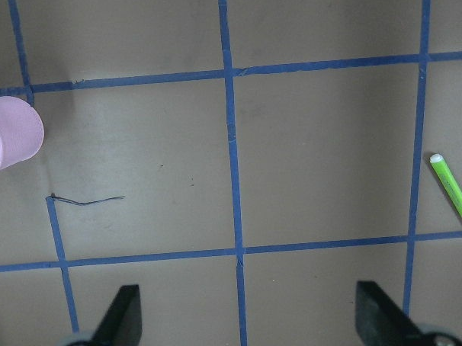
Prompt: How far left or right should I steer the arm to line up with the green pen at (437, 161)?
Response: 0.263 metres right

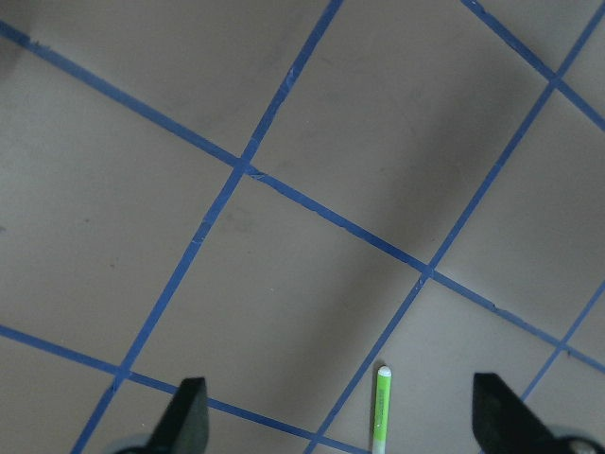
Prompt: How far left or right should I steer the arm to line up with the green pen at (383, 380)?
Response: 0.077 metres right

